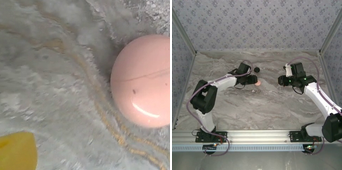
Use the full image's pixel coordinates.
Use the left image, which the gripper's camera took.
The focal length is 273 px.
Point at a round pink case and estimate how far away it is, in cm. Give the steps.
Location: (153, 79)
Endpoints: (153, 35), (153, 128)
Size in pixels = 128 − 35 = 93 px
Actual size ≈ 4.8 cm
Distance from the camera = focal length × actual size / size in pixels = 273 × 4.8 / 93 = 14.1 cm
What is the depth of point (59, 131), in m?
0.141
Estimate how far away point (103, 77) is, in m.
0.150
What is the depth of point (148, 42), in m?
0.143
